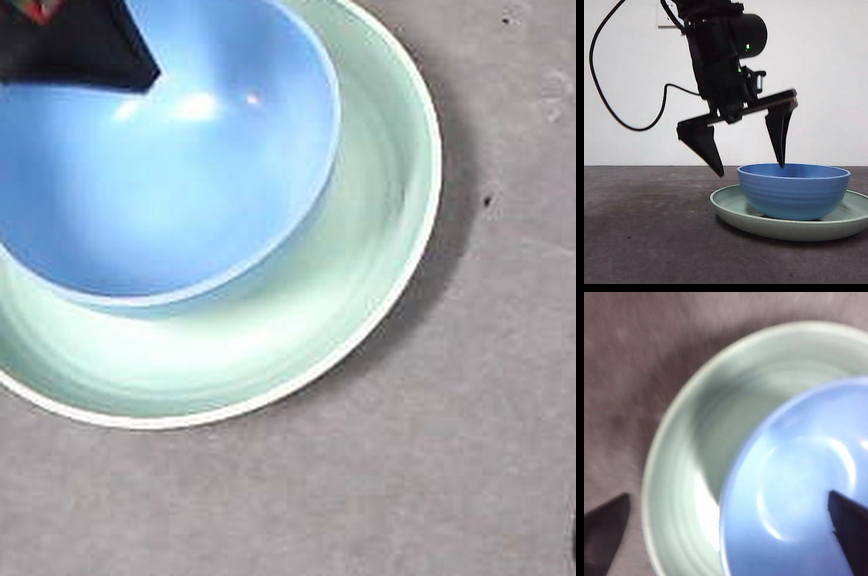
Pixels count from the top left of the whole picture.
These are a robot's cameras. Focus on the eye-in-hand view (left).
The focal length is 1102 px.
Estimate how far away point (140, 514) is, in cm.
38.7
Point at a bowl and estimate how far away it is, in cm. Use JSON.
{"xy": [150, 160], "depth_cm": 45.0}
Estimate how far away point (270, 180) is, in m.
0.430
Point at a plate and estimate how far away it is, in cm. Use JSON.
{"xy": [375, 200], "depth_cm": 41.8}
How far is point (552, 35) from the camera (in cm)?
43.3
